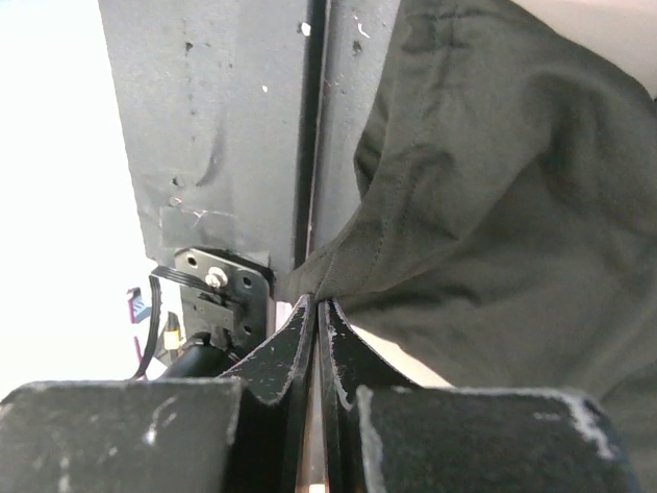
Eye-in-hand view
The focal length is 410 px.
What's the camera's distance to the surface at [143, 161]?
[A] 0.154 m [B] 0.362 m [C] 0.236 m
C
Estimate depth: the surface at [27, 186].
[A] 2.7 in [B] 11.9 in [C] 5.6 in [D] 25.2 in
B
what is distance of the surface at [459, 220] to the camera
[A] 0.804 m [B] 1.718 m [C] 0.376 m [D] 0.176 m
D
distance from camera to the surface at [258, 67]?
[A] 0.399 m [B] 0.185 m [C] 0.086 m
B
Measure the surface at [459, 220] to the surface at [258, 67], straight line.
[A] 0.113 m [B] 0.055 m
A
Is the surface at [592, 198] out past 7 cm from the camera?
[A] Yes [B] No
A
